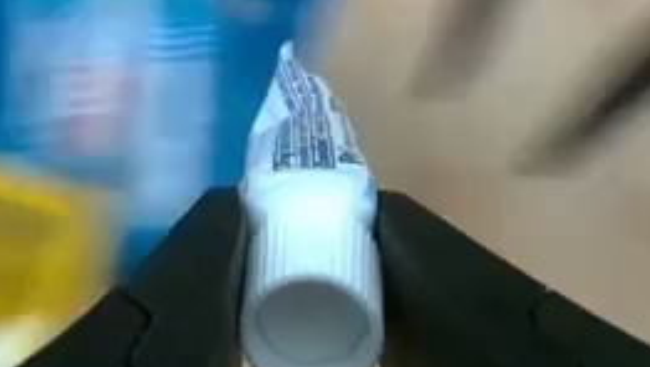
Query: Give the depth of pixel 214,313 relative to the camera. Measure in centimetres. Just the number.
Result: 7.3
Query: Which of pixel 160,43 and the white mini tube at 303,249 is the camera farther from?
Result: pixel 160,43
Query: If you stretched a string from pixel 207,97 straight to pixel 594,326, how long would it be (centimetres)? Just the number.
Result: 20.4
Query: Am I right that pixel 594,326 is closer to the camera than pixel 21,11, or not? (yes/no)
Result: Yes
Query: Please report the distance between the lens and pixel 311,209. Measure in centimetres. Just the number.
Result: 9.4
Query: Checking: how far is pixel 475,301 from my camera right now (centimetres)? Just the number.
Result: 7.6
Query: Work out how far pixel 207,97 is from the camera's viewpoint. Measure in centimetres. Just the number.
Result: 26.3
